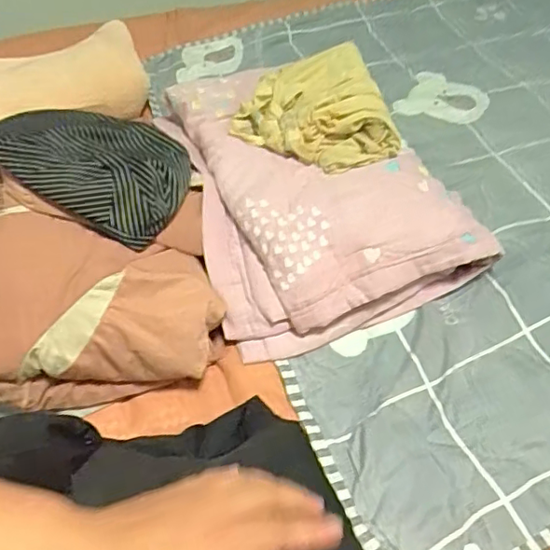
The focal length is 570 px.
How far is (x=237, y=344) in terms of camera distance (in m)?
0.696

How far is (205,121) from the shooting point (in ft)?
2.624

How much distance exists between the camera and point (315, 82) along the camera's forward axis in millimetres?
812

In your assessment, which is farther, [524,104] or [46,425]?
[524,104]

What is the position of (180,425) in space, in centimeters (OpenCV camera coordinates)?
(-10.6, 16.9, 64.2)

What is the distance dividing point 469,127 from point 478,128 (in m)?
0.016

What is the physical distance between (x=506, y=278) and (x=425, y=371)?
0.191 metres

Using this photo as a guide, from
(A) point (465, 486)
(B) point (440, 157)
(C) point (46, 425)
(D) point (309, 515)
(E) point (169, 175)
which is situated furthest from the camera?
(B) point (440, 157)

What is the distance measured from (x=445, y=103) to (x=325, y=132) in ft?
1.205

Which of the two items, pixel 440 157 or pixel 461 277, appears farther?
pixel 440 157

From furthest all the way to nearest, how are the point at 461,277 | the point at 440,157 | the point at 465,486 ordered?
the point at 440,157 → the point at 461,277 → the point at 465,486

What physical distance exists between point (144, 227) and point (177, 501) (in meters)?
0.384

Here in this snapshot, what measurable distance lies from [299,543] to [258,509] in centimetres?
2.9

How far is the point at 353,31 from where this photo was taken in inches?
45.11

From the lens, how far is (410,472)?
2.004ft

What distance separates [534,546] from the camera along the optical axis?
1.869ft

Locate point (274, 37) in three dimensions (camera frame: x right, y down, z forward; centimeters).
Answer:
(-0.1, -45.7, 110.0)

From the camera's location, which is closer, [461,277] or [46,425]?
[46,425]

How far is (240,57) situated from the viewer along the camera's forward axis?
1092 millimetres

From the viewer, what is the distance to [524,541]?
22.53 inches

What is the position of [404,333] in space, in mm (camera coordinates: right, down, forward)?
(162, 73, 716)

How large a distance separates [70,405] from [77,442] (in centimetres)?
7.6

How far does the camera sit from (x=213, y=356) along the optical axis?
0.691 m
